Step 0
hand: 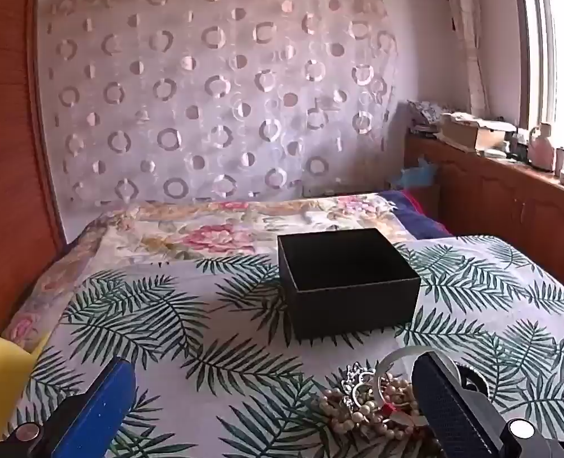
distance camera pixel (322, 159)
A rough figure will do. 2.3 m or so.
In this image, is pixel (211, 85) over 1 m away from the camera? yes
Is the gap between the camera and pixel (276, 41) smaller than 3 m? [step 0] yes
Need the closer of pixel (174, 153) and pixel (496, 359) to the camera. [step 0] Going with pixel (496, 359).
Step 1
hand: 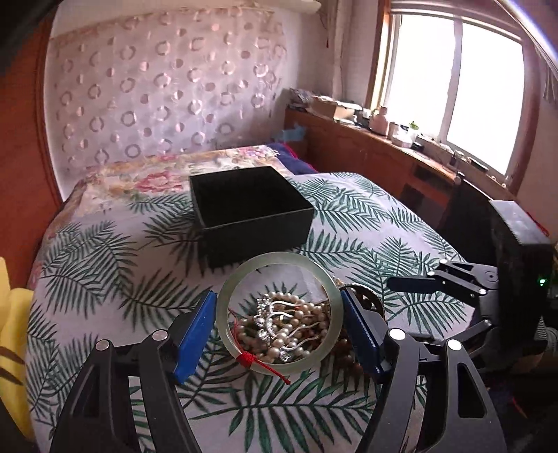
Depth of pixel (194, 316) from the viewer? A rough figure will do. Close to 0.1 m.
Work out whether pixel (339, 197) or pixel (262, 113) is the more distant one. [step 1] I think pixel (262, 113).
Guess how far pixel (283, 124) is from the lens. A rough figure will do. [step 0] 2.2 m, roughly.
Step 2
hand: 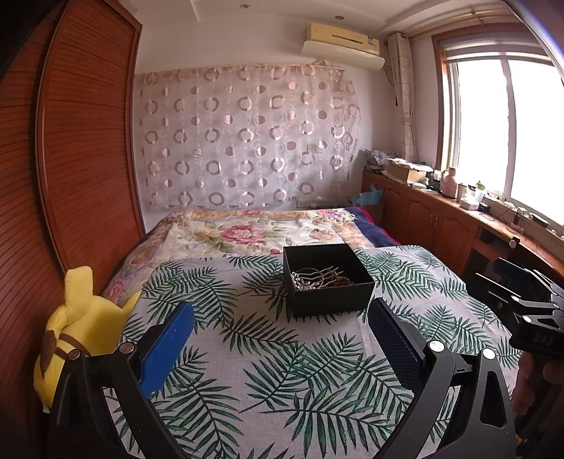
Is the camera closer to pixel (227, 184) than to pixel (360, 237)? no
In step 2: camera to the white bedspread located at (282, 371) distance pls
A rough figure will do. Close to 0.2 m.
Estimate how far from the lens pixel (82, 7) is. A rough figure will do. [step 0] The depth is 1.6 m.
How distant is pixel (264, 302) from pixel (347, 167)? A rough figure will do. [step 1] My estimate is 1.6 m.
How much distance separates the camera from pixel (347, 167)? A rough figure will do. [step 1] Approximately 1.6 m.
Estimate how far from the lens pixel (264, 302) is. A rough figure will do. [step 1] Looks like 0.2 m.
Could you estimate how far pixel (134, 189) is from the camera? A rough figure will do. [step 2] It's roughly 1.1 m from the lens.
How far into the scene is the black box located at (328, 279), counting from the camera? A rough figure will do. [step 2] Around 0.4 m.
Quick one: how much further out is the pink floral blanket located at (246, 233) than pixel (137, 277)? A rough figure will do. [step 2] About 0.5 m further away.
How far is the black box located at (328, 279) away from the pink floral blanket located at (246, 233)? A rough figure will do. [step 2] It's about 0.9 m.
